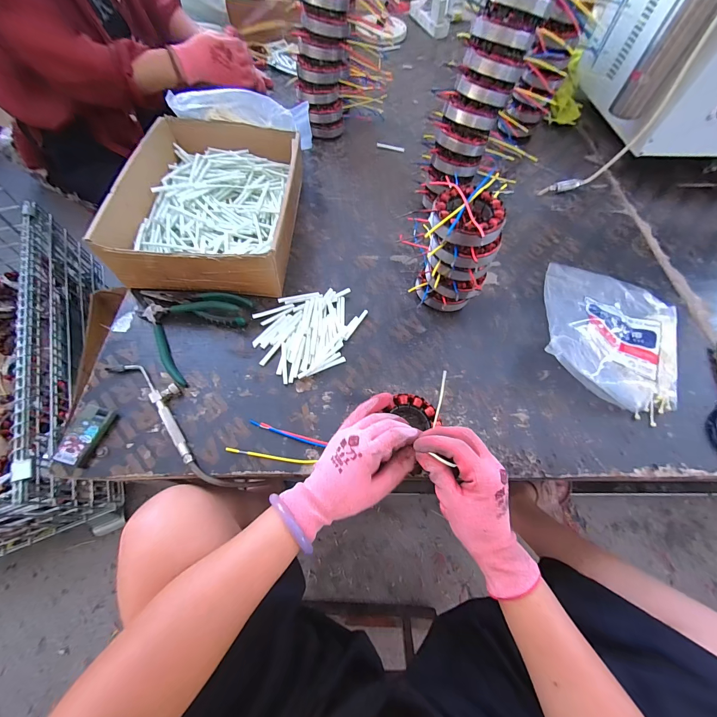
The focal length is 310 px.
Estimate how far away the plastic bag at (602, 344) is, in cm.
47.0
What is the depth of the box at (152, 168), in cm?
52.1
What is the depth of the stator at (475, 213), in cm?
38.6
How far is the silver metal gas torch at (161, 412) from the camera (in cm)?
39.4
